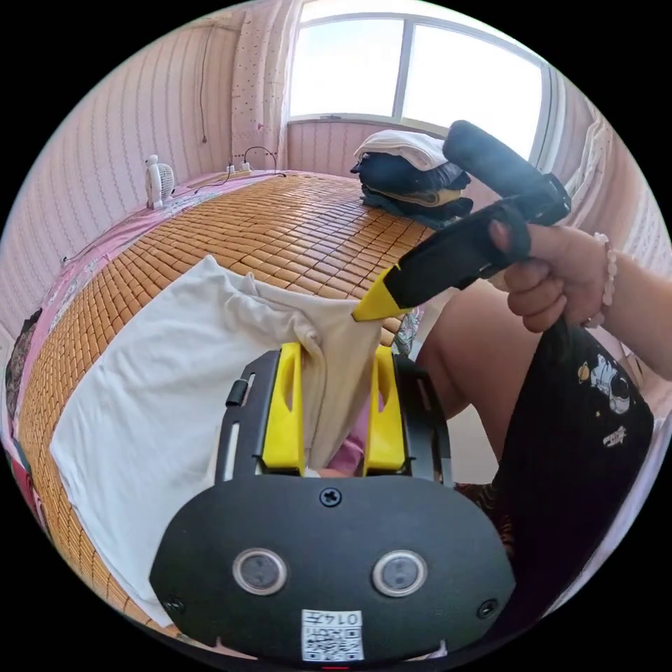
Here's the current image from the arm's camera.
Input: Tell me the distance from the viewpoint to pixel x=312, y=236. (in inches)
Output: ~14in
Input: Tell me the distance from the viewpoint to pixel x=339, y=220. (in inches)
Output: ~17in
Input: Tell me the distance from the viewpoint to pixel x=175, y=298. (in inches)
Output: ~9in
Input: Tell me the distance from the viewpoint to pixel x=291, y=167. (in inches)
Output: ~49in
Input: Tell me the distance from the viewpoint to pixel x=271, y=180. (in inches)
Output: ~28in
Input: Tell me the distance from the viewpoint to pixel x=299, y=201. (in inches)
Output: ~20in
